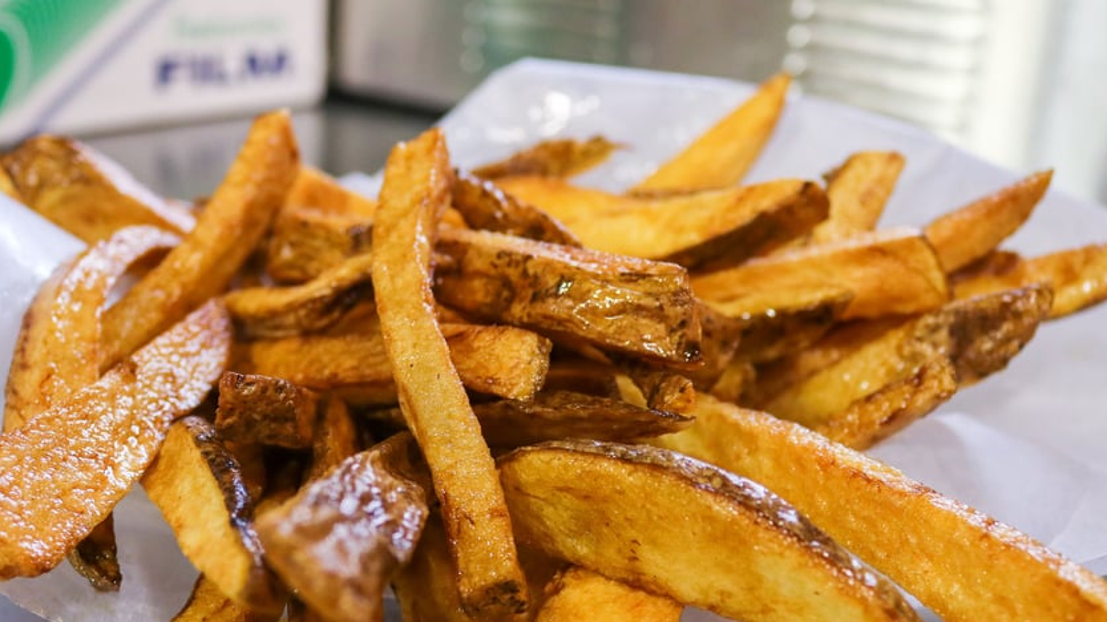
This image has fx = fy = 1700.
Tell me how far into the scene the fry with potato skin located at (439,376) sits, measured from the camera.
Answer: Roughly 30.0 cm from the viewpoint.
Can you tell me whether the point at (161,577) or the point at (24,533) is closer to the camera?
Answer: The point at (24,533).
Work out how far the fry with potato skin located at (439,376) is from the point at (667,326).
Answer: Best guess: 4.3 cm.
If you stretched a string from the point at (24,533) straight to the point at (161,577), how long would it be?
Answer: ~6.0 cm
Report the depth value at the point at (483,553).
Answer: 28.5 cm or so.
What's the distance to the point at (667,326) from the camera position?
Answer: Around 31.0 cm.
